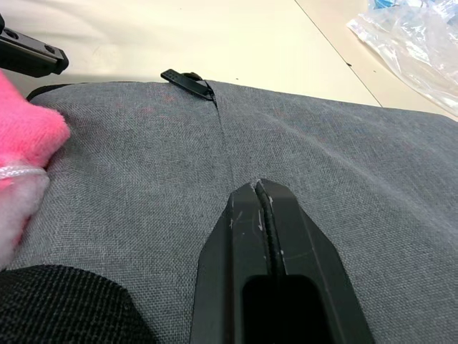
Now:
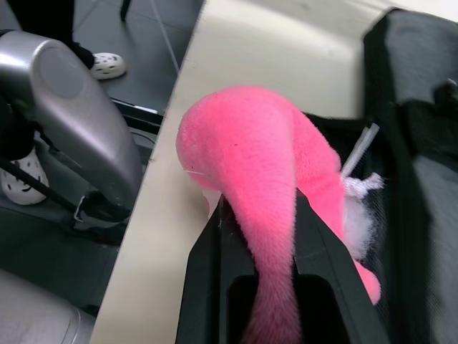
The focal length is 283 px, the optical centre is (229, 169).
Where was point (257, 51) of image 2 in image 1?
out of view
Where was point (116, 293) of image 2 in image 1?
out of view
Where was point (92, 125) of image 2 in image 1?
out of view
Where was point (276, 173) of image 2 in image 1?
moved
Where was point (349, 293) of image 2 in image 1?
on the gripper
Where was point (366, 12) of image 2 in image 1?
[85, 70]
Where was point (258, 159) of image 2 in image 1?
out of view
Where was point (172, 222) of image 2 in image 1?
out of view
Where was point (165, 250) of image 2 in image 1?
out of view
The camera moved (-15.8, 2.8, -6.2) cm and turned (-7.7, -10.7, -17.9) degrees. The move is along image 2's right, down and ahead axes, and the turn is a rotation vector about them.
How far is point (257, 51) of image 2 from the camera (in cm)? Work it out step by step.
Same point in image 1: out of view, so can't triangulate
Estimated depth ≈ 19.5 cm
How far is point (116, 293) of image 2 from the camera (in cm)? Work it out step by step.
Same point in image 1: out of view, so can't triangulate
Estimated depth ≈ 11.1 cm
